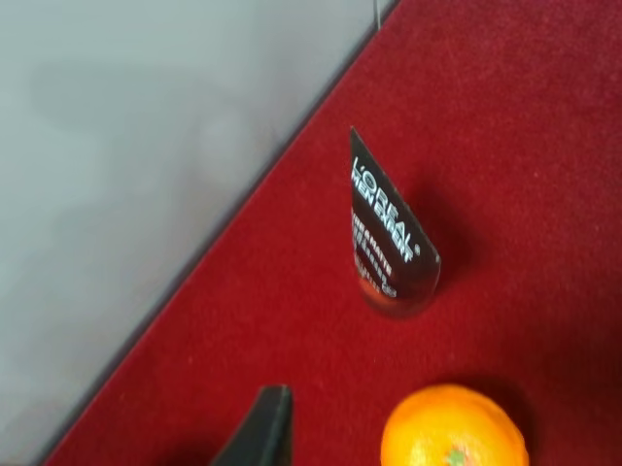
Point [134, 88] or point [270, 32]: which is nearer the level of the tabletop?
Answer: Point [270, 32].
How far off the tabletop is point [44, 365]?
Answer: 4.7 cm.
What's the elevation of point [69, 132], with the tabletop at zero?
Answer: 13.7 cm.
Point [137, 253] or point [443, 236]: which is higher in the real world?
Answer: Point [137, 253].
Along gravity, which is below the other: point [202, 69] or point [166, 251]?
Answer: Point [166, 251].
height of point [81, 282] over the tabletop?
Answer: 6.8 cm.
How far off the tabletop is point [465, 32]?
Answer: 0.0 cm.
